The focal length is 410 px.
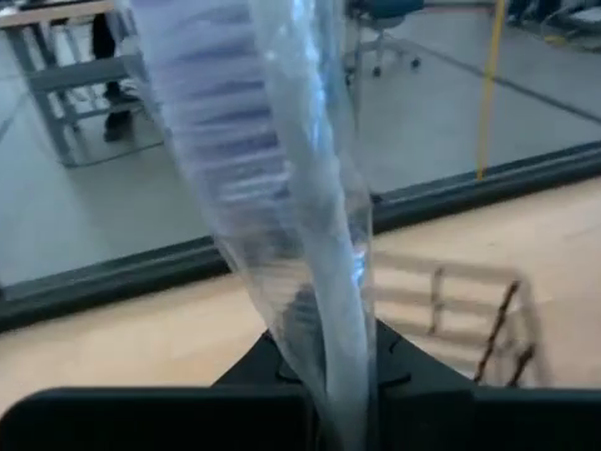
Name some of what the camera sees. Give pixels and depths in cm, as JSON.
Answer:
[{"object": "wrapped toothbrush", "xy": [287, 213], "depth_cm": 6.8}]

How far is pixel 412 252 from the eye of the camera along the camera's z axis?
346 mm

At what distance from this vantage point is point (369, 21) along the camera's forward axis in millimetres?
3116

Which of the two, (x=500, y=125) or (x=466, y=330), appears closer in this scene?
(x=466, y=330)

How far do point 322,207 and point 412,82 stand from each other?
3.35 m

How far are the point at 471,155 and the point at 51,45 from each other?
2450 mm

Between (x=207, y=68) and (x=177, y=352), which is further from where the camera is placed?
(x=177, y=352)

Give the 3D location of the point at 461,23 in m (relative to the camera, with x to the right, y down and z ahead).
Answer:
(1.651, -2.083, 4.263)

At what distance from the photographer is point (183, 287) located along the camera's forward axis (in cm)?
32.2

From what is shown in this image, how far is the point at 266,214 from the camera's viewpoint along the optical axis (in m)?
0.07

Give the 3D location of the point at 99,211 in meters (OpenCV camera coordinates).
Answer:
(-0.989, -0.071, 1.935)

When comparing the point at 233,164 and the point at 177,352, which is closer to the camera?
the point at 233,164

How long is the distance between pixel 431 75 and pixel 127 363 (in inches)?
134.02

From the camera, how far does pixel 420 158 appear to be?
219.3 centimetres

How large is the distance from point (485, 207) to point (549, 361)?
0.17 metres

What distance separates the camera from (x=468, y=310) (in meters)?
0.29

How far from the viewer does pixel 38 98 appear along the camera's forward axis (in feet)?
6.99

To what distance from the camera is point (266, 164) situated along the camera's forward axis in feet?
0.22
